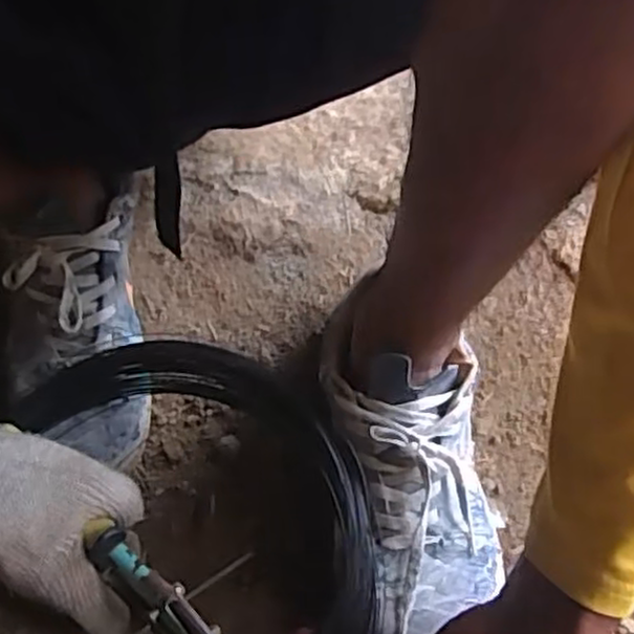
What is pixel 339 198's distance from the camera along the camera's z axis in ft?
2.064

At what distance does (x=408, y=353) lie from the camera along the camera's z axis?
1.439 ft

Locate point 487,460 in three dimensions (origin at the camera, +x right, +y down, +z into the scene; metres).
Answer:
(0.123, 0.110, 0.555)

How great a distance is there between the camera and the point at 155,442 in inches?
21.05

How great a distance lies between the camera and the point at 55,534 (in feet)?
1.220

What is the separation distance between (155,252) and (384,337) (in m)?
0.240

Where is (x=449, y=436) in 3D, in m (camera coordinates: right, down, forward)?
(0.079, 0.077, 0.462)

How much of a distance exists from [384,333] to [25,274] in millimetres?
235

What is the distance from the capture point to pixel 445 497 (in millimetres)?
467

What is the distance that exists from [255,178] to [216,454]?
0.232 meters

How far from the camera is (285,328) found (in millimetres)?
597

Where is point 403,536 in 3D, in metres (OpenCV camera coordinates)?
(0.052, 0.137, 0.448)

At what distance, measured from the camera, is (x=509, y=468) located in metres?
0.551

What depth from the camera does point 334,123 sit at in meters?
0.683

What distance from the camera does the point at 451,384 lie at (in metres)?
0.480
